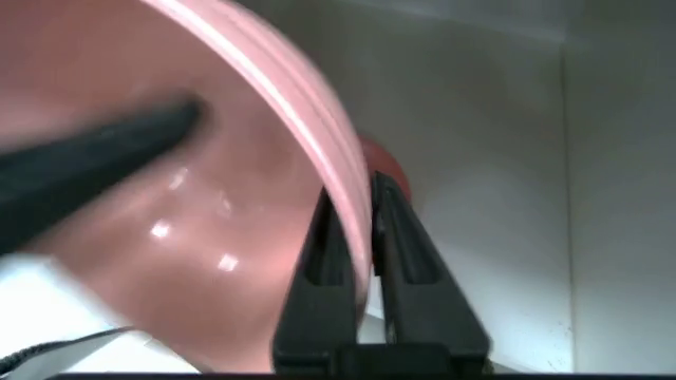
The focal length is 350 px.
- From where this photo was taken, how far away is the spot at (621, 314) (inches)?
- Approximately 8.5 inches.
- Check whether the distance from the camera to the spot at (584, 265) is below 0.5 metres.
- yes
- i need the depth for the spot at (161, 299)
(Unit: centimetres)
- The camera is 16.4 centimetres from the spot at (161, 299).
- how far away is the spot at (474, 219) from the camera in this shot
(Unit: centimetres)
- Approximately 29.5 centimetres.
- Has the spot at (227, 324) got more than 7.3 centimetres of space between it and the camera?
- yes
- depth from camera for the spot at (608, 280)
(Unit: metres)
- The spot at (608, 280) sits about 0.238 metres away.
